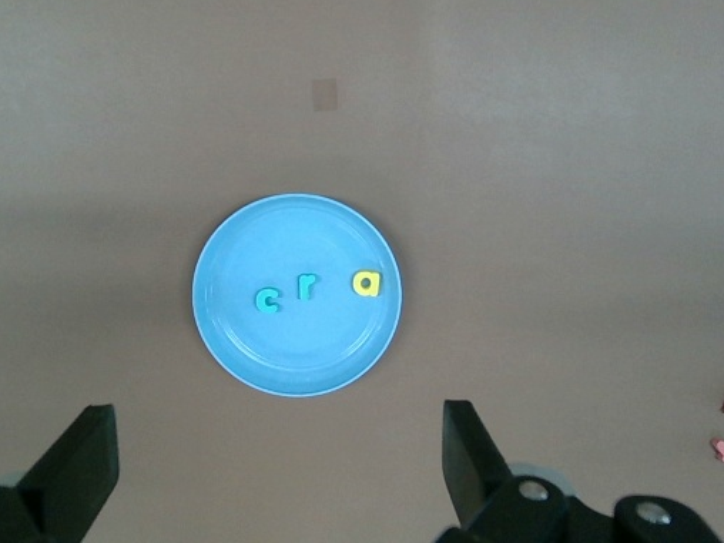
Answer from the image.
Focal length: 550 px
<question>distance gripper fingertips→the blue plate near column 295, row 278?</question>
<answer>379 millimeters</answer>
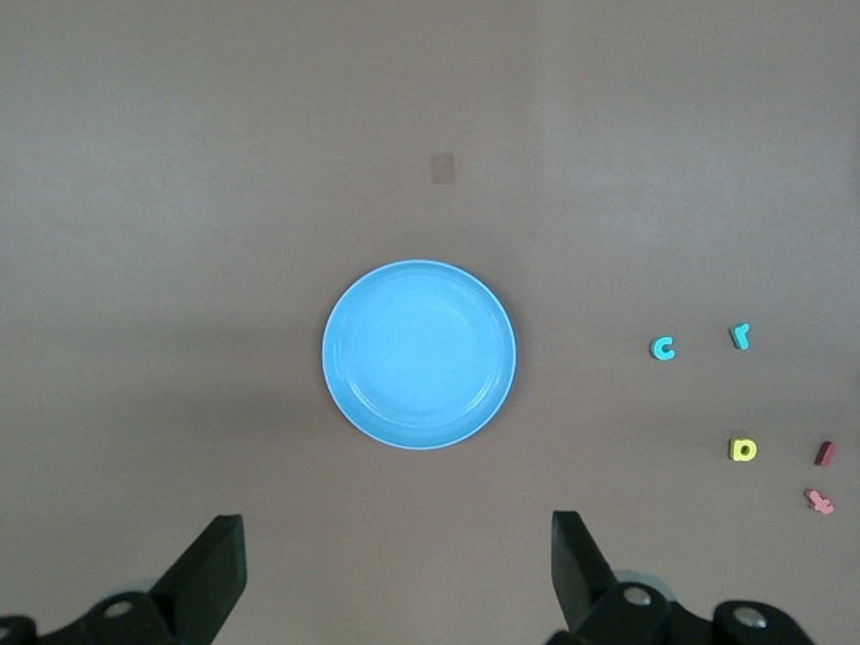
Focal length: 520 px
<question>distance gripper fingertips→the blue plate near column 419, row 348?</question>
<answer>391 millimeters</answer>
